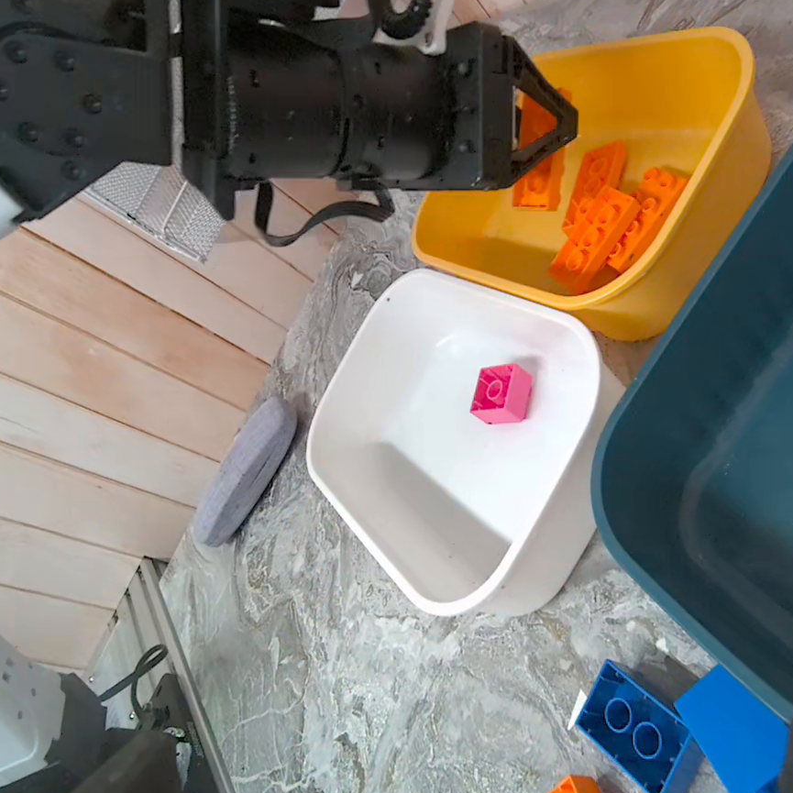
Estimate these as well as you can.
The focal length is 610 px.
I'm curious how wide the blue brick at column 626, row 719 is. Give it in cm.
3.3 cm.
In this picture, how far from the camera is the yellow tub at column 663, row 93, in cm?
38.8 cm.
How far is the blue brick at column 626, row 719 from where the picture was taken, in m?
0.277 m.
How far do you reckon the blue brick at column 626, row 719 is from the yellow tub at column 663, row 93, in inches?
13.5 in.
